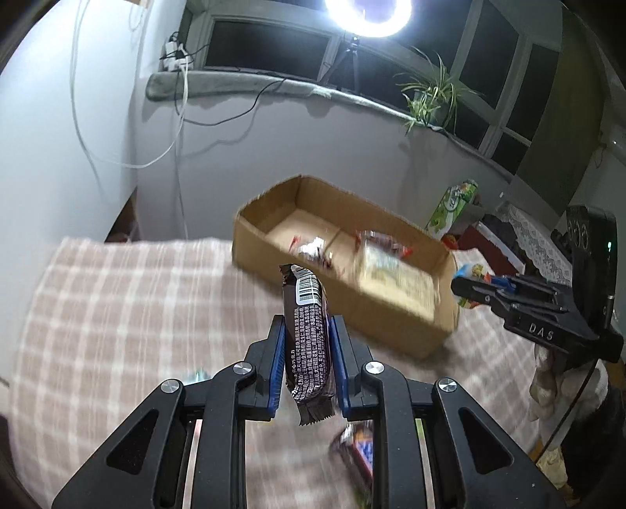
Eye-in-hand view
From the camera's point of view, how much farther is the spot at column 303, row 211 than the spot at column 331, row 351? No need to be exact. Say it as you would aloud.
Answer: two hundred seventy-seven millimetres
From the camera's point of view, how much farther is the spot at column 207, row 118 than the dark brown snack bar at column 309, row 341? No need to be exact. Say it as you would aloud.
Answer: three hundred ninety millimetres
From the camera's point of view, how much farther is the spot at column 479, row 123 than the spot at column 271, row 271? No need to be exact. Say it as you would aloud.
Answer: one thousand one hundred seventy-four millimetres
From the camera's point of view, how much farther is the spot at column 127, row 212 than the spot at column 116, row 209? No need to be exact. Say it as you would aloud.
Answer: one hundred thirty-four millimetres
